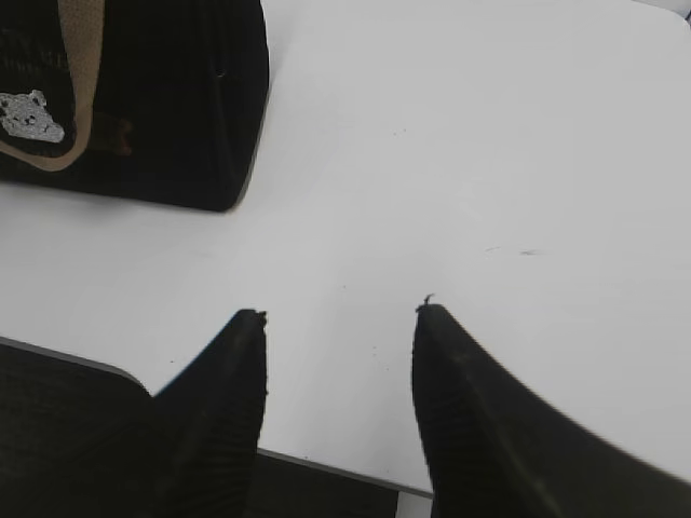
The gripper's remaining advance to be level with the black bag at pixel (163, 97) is 23.9 cm.
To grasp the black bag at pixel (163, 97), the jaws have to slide left.
